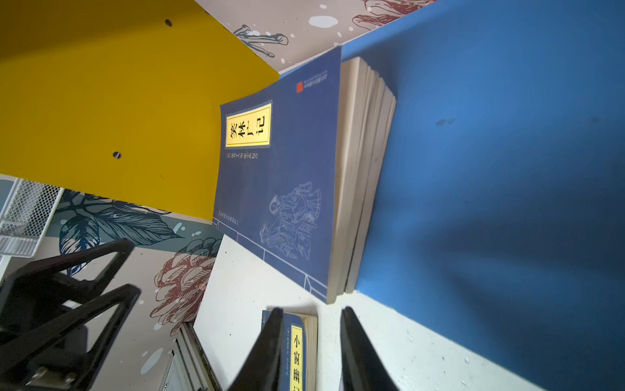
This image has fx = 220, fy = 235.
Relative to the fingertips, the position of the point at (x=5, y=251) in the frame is higher.
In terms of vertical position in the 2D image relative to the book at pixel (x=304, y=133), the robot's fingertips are further down.
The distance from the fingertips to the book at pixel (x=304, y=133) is 4 inches.
